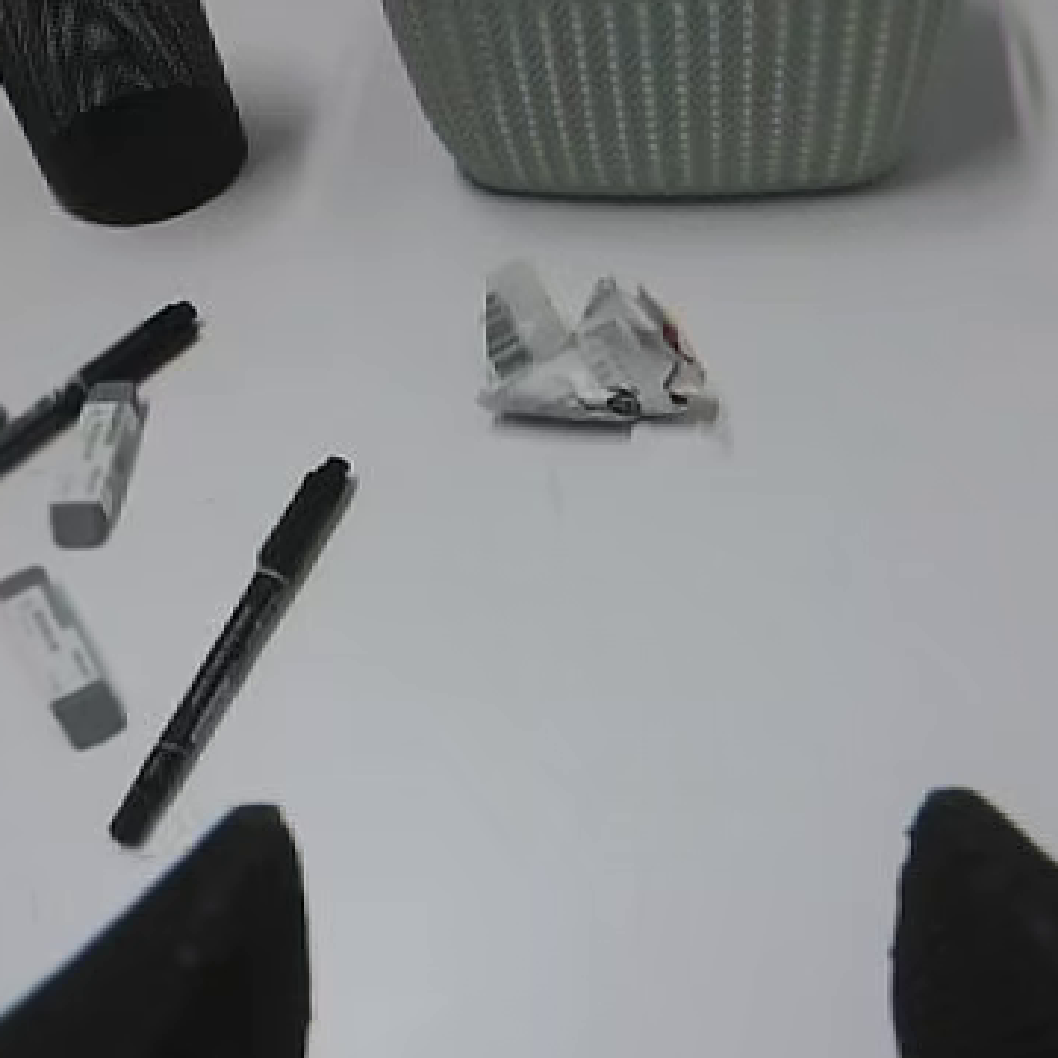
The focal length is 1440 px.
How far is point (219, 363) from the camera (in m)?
0.478
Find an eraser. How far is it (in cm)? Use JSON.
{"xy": [48, 635], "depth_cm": 40.1}
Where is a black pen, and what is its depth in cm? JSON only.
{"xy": [299, 534], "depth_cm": 42.0}
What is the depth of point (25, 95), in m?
0.493
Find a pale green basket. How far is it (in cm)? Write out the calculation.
Pixel: (632, 78)
Endpoints: (411, 78), (929, 78)
Apparent size = 929 − 411 = 518 px
Physical size ≈ 17.2 cm
Depth = focal length × physical size ÷ apparent size = 1440 × 17.2 ÷ 518 = 47.8 cm
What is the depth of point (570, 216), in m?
0.510
